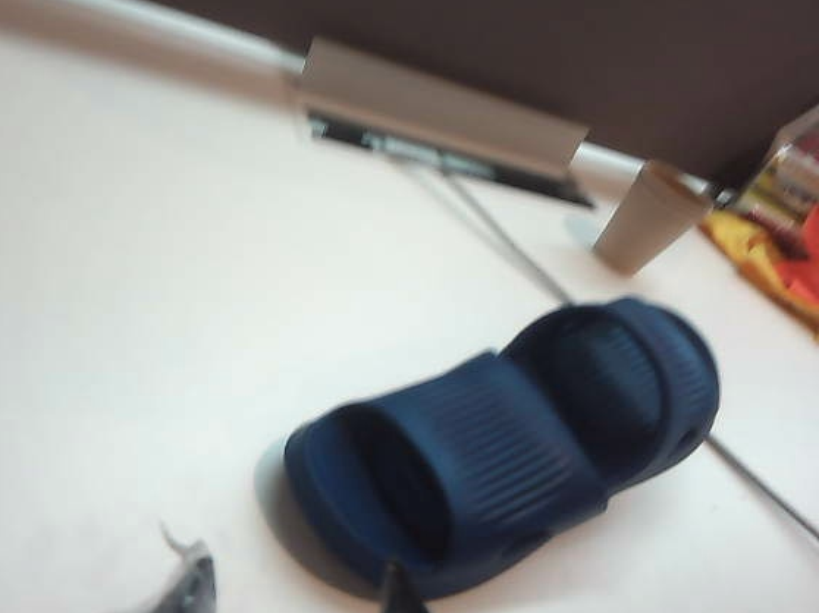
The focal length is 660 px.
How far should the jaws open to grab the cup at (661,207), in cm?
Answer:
Approximately 6.2 cm
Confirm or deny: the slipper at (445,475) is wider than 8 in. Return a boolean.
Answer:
False
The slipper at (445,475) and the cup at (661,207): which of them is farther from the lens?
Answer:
The cup
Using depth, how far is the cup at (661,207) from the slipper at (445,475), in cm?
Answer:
Approximately 44.3 cm
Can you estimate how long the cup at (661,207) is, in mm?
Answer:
Approximately 113 mm
